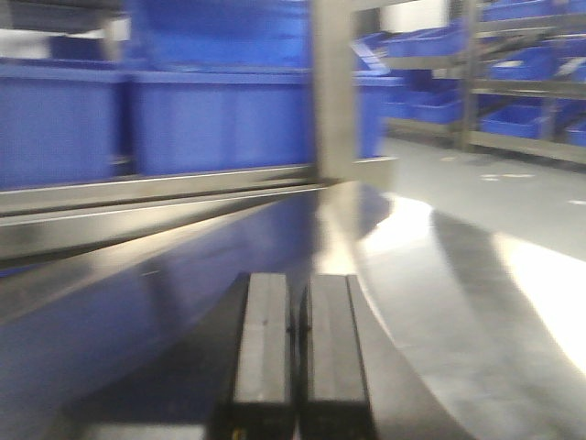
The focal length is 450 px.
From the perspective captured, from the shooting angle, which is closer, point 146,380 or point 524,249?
point 146,380

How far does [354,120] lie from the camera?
746 mm

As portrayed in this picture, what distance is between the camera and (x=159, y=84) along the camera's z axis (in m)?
0.671

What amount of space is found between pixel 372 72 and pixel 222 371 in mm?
832

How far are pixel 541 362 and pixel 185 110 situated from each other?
566mm

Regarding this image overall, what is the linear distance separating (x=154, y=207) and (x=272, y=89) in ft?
0.931

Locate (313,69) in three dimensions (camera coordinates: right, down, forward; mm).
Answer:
(50, -205, 712)

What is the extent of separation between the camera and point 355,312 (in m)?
0.096

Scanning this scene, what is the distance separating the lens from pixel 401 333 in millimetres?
345

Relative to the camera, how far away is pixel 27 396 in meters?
0.308

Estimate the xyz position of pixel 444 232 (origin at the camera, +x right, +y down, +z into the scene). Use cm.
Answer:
(18.8, 3.8, 52.5)

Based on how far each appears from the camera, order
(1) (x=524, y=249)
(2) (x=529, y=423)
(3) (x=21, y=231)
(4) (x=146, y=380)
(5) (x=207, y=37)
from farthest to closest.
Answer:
(5) (x=207, y=37) → (3) (x=21, y=231) → (1) (x=524, y=249) → (2) (x=529, y=423) → (4) (x=146, y=380)

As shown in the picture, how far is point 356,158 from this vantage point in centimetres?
76.7

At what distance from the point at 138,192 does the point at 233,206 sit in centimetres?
13.9

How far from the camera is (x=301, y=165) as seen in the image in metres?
0.770

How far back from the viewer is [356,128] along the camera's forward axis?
0.753 meters

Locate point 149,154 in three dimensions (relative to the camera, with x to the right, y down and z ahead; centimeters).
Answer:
(-20.1, -6.9, 69.1)

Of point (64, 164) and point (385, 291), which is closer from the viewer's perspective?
point (385, 291)

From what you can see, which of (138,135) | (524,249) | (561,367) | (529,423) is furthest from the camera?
(138,135)

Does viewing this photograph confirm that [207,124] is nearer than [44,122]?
No

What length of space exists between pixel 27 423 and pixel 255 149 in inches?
21.75

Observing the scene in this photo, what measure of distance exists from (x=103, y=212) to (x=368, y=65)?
55.3 centimetres

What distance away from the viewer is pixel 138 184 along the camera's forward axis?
0.655m
